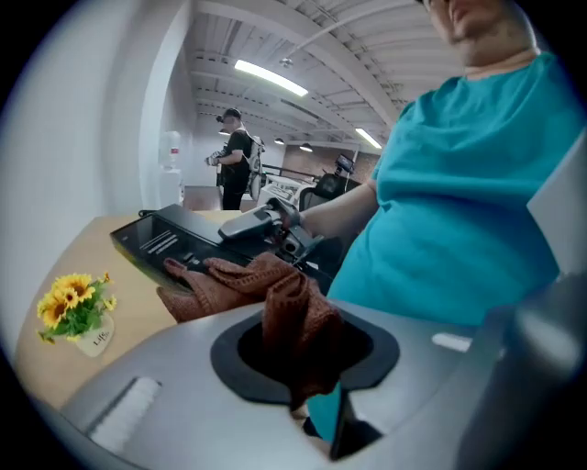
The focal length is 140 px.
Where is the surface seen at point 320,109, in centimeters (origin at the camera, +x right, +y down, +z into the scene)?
(70.8, -353.2, 318.5)

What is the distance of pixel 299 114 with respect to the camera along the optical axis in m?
3.590

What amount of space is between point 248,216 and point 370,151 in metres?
5.981

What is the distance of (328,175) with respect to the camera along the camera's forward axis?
0.896 m

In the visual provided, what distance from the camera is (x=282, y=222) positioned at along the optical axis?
249 millimetres

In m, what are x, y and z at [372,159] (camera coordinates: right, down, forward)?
(2.915, -2.773, 4.507)

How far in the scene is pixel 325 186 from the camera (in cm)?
90.9

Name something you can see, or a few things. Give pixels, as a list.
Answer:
- cloth [295, 312]

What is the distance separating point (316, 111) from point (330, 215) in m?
4.522

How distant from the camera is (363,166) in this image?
4790 millimetres

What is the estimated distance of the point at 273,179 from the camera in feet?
9.820

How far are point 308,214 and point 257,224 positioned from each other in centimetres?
13.3

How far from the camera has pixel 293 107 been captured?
10.573 ft

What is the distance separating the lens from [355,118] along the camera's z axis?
10.534 feet
